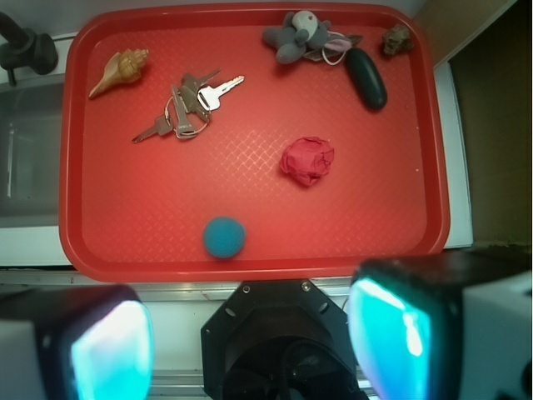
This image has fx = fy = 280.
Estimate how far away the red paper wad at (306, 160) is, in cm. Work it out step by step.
Real span ~ 4.6 cm
Edges: (294, 179), (321, 139)
Apparent span = sqrt((321 - 294)**2 + (179 - 139)**2) = 48 px
Depth = focal length * real span / apparent span = 280 * 4.6 / 48 = 26.8 cm
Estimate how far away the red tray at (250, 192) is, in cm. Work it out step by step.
Real span ~ 40.3 cm
Edges: (62, 146), (441, 137)
Apparent span = sqrt((441 - 62)**2 + (146 - 137)**2) = 379 px
Depth = focal length * real span / apparent span = 280 * 40.3 / 379 = 29.8 cm
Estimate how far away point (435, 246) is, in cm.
27.6
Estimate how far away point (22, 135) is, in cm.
29.4
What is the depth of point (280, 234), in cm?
28.9
